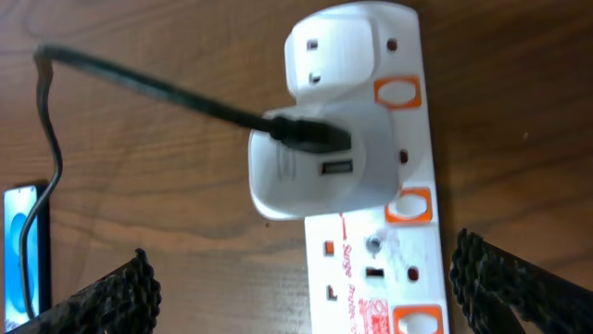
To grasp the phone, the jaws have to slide left.
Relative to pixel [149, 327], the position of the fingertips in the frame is higher.
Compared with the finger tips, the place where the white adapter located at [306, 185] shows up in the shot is higher.
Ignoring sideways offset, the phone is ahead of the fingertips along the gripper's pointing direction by 199 millimeters.
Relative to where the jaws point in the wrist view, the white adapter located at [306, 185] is 12 millimeters up.
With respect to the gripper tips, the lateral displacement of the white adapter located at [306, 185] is 5 millimeters to the right.
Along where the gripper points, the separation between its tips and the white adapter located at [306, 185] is 38 millimeters.
